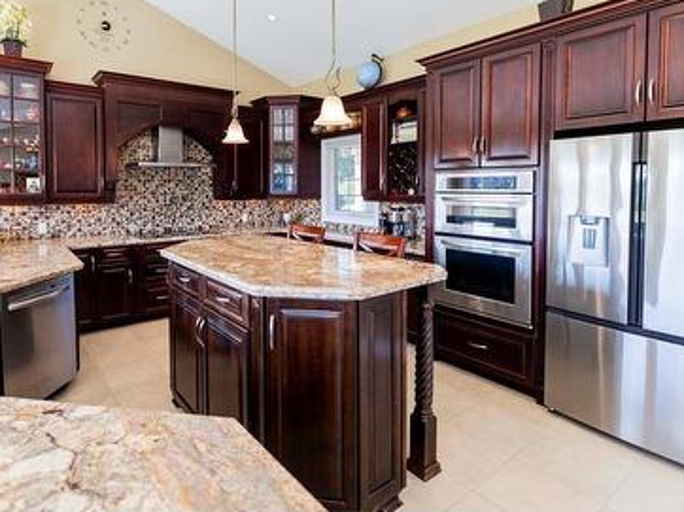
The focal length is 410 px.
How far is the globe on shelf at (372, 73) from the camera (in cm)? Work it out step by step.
Edge pixels: (371, 53), (371, 88)
Actual span: about 38.0 cm
Span in the image = 88 - 53 = 35 px
Depth = focal length * actual span / span in the image = 410 * 38.0 / 35 = 445.1 cm
